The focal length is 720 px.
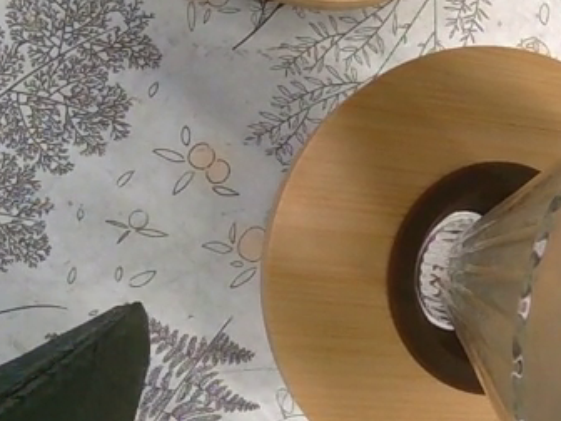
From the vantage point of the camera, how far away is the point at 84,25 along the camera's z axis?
259 millimetres

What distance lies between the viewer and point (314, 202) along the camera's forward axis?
0.570ft

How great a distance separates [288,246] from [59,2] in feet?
0.46

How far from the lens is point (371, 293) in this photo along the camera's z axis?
0.18 m

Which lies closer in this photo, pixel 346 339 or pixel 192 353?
pixel 346 339

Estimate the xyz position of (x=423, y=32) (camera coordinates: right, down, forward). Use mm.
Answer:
(56, -69, 278)

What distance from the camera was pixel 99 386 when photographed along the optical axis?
0.413 ft

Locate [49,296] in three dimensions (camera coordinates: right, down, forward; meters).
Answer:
(-0.079, 0.030, 0.256)

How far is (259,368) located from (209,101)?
0.326 feet

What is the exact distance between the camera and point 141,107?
0.26 meters

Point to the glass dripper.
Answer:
(521, 284)

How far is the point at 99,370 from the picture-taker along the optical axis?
0.13 meters

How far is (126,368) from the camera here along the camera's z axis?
0.14m

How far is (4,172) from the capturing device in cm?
25.5

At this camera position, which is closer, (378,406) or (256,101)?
(378,406)

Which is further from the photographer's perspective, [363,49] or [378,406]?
[363,49]

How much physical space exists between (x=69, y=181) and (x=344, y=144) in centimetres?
12.1

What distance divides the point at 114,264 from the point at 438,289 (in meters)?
0.13
